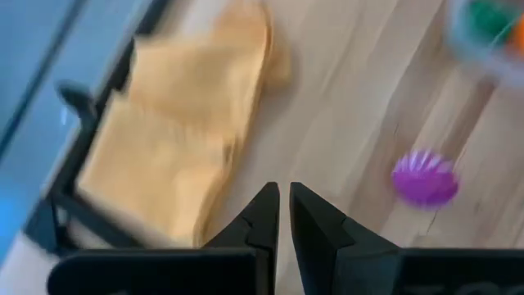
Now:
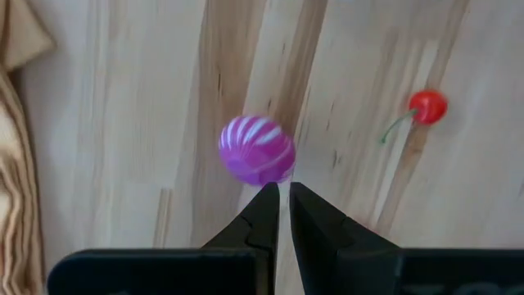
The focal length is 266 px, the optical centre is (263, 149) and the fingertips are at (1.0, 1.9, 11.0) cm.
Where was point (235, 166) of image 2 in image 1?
[412, 184]
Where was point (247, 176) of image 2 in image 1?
[419, 193]
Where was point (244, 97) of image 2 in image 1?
[412, 143]
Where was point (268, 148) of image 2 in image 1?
[441, 177]
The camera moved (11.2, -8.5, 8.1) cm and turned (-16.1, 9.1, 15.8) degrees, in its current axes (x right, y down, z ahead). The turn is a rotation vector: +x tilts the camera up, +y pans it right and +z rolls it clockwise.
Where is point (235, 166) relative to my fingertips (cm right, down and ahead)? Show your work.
Match in image 1: (412, 184)
Lens distortion: small
With the camera's turn undone = (412, 184) rotated by (16.1, -9.1, -15.8) degrees = (357, 75)
Disparity in x = 357 - 235 = 122 px
Pixels from centre = 357 - 263 = 94 px
Depth = (focal length · move right - pixels from centre · move ahead) / disparity = (266 · 11.2 - 94 · 8.1) / 122 = (2979.2 - 761.4) / 122 = 2217.8 / 122 = 18.2 cm
Right of the camera = (x - centre x) · depth / focal length = (235 - 263) · 18.2 / 266 = -1.9 cm
Down from the camera = (y - centre y) · depth / focal length = (166 - 149) · 18.2 / 266 = 1.2 cm
From the fingertips = (right, down, depth) - fingertips = (-1.9, 1.2, 18.2) - (1.0, 1.9, 11.0) = (-2.9, -0.7, 7.2) cm
Would closing now pinch that exact spot? no
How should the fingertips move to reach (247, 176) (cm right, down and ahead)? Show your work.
Match in image 1: (419, 193)
Lens distortion: small
With the camera's turn undone = (419, 193) rotated by (16.1, -9.1, -15.8) degrees = (364, 82)
Disparity in x = 364 - 247 = 117 px
Pixels from centre = 364 - 263 = 101 px
Depth = (focal length · move right - pixels from centre · move ahead) / disparity = (266 · 11.2 - 101 · 8.1) / 117 = (2979.2 - 818.1) / 117 = 2161.1 / 117 = 18.5 cm
Right of the camera = (x - centre x) · depth / focal length = (247 - 263) · 18.5 / 266 = -1.1 cm
Down from the camera = (y - centre y) · depth / focal length = (176 - 149) · 18.5 / 266 = 1.9 cm
From the fingertips = (right, down, depth) - fingertips = (-1.1, 1.9, 18.5) - (1.0, 1.9, 11.0) = (-2.1, 0.0, 7.5) cm
Would closing now pinch that exact spot? no
